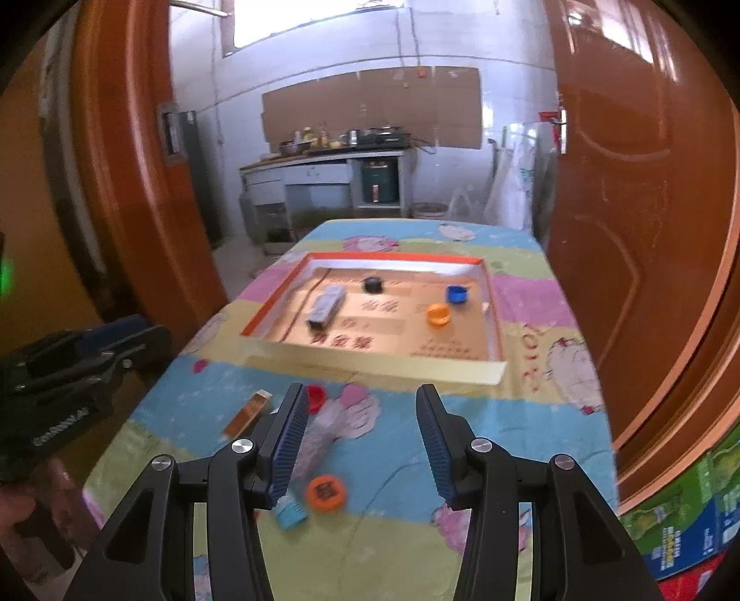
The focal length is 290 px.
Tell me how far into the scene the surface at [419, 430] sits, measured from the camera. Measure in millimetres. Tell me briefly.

Looks like 237 millimeters.

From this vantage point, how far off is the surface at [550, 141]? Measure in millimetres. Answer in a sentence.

It's 1373 millimeters away.

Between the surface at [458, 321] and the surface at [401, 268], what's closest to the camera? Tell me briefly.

Looks like the surface at [458, 321].

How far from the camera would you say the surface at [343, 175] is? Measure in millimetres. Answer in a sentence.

That's 1648 millimeters.

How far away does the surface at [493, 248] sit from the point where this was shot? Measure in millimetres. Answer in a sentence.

The camera is 522 millimeters from the surface at [493, 248].

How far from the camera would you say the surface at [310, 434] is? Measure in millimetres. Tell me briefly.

Around 226 millimeters.

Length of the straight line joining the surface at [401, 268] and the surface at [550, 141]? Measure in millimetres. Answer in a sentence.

I'd say 1890 millimeters.

